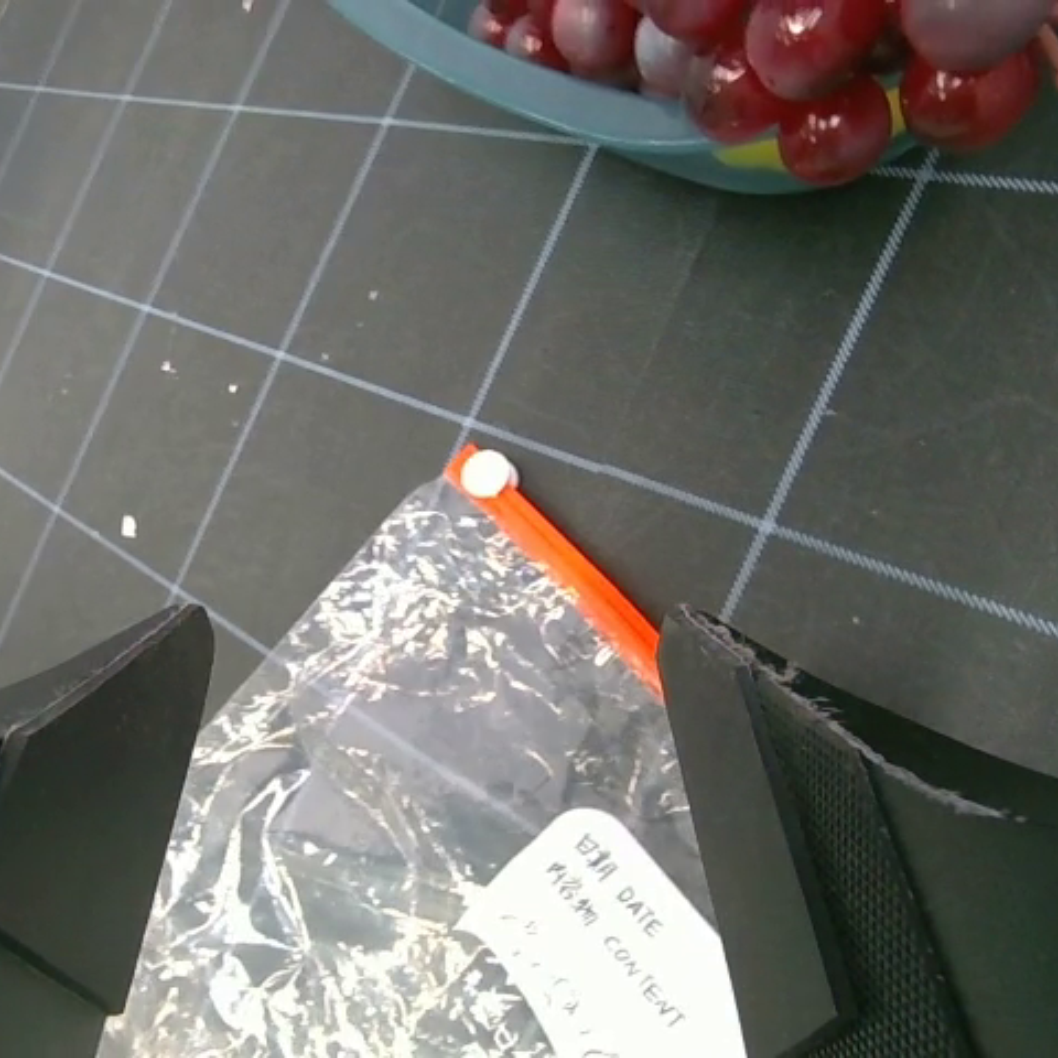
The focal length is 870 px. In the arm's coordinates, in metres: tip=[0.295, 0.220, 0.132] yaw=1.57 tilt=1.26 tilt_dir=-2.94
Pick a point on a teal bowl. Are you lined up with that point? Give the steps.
Teal bowl: pixel (466, 60)
Spot straight below the gripper: (656, 705)
Offset right in the picture ≈ -0.013 m
Offset up in the picture ≈ 0.165 m
Picture right, in the arm's axes = (cos(yaw), sin(yaw)) = (cos(1.57), sin(1.57)) = (0.001, 1.000)
Picture up, in the arm's axes = (-sin(yaw), cos(yaw)) = (-1.000, 0.001)
Move = offset right * picture right + offset up * picture up = -0.013 * (0.001, 1.000) + 0.165 * (-1.000, 0.001) = (-0.165, -0.013) m
Goal = tip + move = (0.295, 0.220) + (-0.165, -0.013) = (0.130, 0.207) m
Length of the move = sqrt((-0.165)^2 + (-0.013)^2) = 0.166 m
Lined up (within 0.02 m)? 0.166 >= 0.02, so no
